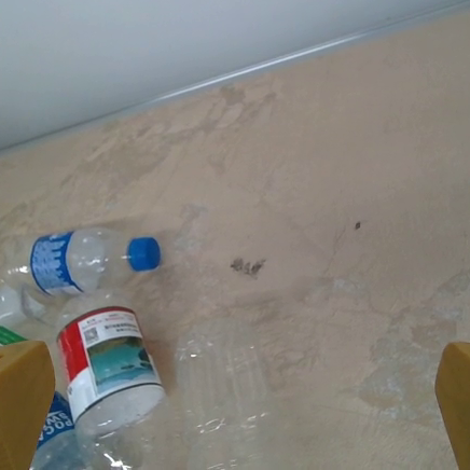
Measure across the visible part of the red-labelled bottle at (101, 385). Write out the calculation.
Real span: about 6.1 cm
Edge pixels: (67, 393), (157, 374)
Span in pixels = sqrt((157 - 67)^2 + (393 - 374)^2) = 92 px
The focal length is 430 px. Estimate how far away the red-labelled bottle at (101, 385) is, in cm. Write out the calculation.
Distance = focal length * real span / span in pixels = 430 * 6.1 / 92 = 28.5 cm
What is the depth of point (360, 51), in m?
0.490
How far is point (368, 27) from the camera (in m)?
0.518
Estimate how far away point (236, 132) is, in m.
0.480
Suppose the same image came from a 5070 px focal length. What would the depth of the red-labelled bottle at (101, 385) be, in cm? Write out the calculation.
Distance = focal length * real span / span in pixels = 5070 * 6.1 / 92 = 336.2 cm
